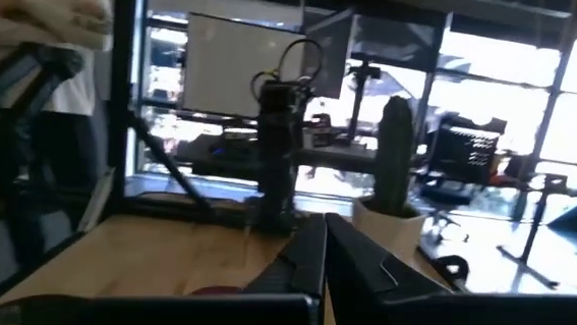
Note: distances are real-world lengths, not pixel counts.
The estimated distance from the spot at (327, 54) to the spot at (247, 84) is 222 cm.
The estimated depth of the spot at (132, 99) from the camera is 73 cm.
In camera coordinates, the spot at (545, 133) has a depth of 352 cm.
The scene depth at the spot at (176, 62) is 348 cm.
